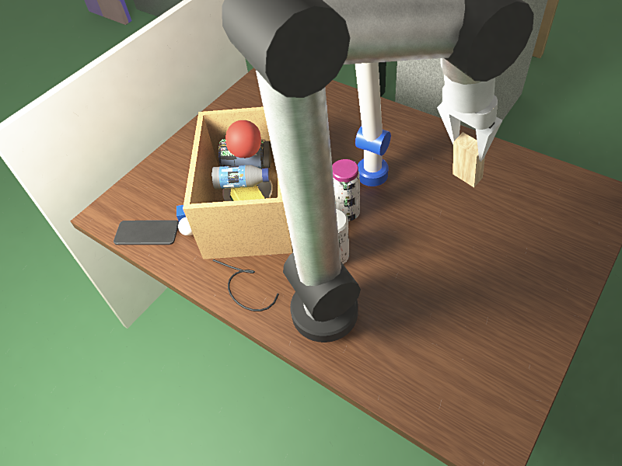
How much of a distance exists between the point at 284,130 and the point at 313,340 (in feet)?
1.670

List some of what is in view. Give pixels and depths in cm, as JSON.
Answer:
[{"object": "bottle", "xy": [239, 176], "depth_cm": 115.8}, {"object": "jar", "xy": [347, 187], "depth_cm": 113.1}, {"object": "block", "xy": [467, 160], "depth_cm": 94.4}]

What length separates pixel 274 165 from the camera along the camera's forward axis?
1.356 m

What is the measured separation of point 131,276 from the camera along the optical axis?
1.733 metres

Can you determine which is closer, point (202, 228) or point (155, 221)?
point (202, 228)

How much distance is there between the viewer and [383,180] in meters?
1.280

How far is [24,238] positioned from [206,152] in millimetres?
1270

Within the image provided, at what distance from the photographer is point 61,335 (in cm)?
183.0

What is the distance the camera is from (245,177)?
45.58 inches

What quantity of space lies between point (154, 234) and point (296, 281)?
441mm

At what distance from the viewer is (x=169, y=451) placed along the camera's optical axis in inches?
61.40

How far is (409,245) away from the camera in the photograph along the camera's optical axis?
117.0 cm

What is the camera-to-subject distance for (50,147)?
129.0cm

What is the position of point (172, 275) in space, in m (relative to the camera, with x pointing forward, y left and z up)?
(1.170, 0.301, -0.092)

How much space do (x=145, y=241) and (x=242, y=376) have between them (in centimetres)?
65.4

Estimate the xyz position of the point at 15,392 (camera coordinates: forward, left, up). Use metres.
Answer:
(1.713, 0.946, -0.511)

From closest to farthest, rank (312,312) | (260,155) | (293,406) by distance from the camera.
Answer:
(312,312)
(260,155)
(293,406)

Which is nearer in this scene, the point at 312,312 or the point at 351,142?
the point at 312,312
